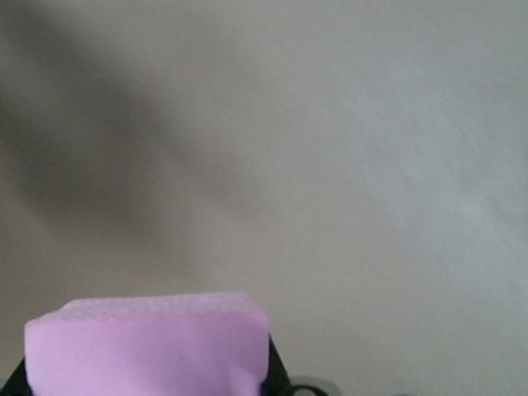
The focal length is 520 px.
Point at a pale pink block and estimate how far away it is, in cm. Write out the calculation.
Pixel: (143, 384)
Opposite edges: (30, 385), (259, 385)
Apparent span = 259 - 30 = 229 px
Actual span ≈ 5.4 cm
Distance from the camera = focal length × actual span / apparent span = 520 × 5.4 / 229 = 12.3 cm
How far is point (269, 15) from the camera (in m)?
0.283
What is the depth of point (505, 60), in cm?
26.7
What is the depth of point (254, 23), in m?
0.285
